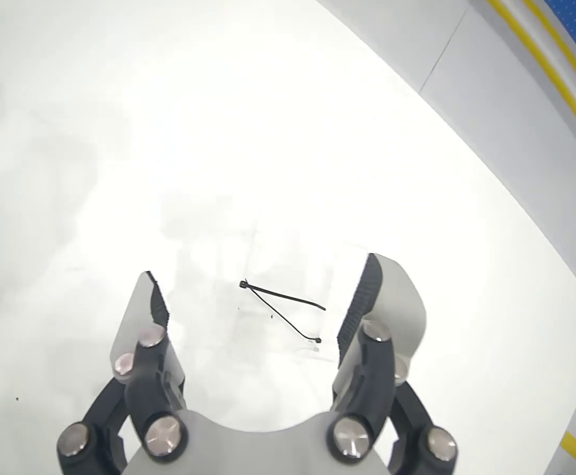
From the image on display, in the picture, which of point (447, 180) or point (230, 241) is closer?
point (230, 241)

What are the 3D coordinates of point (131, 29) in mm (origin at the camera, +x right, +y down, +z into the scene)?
(-137, -183, 206)

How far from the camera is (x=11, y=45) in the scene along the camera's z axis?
176 mm

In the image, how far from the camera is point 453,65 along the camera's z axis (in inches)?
43.51

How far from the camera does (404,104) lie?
10.92 inches

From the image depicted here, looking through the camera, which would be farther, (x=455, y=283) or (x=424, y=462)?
(x=455, y=283)

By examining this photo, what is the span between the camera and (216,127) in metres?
0.222

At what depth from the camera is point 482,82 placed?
3.792ft

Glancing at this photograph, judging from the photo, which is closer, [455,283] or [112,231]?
[112,231]

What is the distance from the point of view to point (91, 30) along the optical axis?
7.72 inches

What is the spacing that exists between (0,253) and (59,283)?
0.163 ft

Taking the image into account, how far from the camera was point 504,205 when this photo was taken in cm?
31.0

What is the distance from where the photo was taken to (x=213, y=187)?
21.8 centimetres

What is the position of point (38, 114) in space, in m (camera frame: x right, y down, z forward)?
(-0.201, -0.100, 0.181)

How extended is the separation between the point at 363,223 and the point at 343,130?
94 millimetres

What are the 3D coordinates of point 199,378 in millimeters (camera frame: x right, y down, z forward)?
(-75, 119, 203)

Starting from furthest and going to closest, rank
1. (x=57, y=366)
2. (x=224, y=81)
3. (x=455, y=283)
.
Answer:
(x=455, y=283) > (x=224, y=81) > (x=57, y=366)

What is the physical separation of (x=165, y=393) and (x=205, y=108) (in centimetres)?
22.3

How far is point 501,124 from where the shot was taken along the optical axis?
1.188 meters

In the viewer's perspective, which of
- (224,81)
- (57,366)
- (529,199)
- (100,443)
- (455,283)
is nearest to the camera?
(100,443)

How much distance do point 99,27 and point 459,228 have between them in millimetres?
401

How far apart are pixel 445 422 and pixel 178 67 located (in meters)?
0.445

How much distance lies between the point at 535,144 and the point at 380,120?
1545mm
